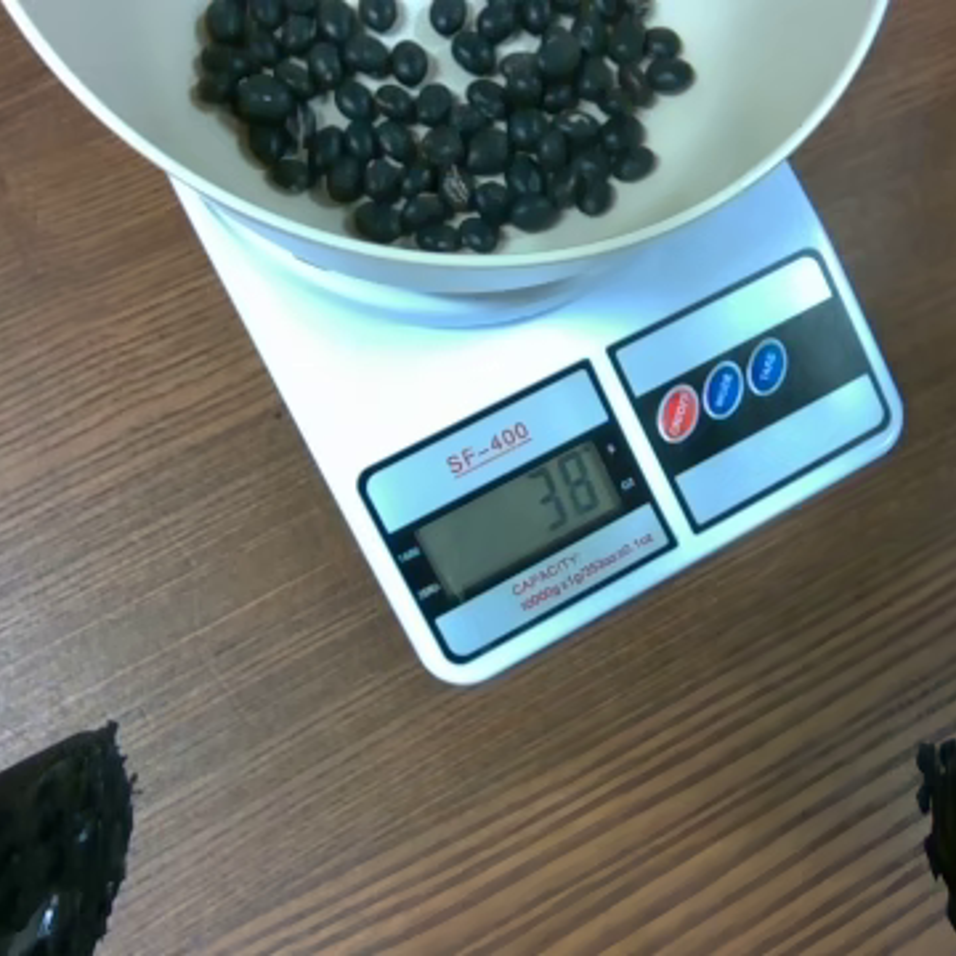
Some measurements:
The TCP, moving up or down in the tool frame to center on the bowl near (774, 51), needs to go 7.4 centimeters up.
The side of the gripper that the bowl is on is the right.
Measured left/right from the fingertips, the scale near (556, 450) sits 0.2 centimeters right.
